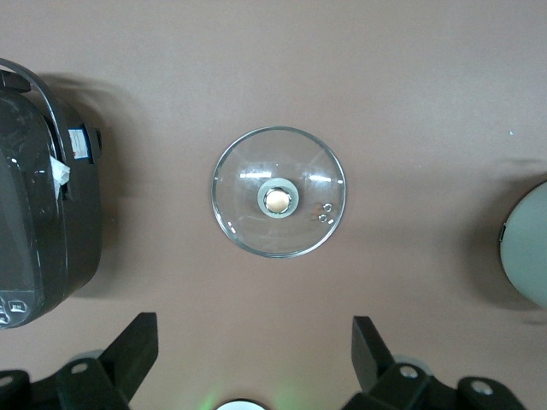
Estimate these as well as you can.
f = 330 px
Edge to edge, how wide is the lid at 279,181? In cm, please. 24.1 centimetres.
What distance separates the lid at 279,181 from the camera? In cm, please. 56.1 centimetres.
